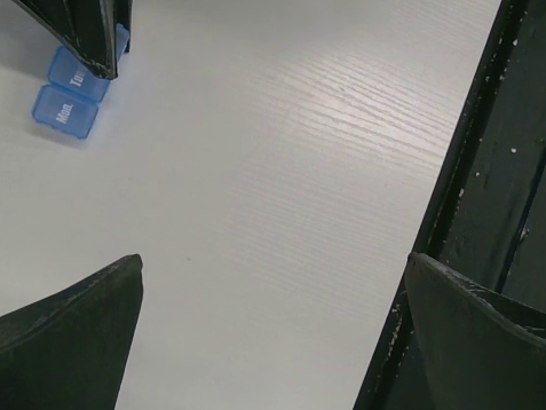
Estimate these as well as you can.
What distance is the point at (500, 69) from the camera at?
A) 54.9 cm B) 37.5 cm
B) 37.5 cm

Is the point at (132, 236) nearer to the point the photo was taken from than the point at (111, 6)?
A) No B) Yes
A) No

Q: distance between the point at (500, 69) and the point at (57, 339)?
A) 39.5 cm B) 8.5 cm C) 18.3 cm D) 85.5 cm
A) 39.5 cm

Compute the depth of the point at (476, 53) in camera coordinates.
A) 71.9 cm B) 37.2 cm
B) 37.2 cm

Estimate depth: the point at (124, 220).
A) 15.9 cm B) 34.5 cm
B) 34.5 cm

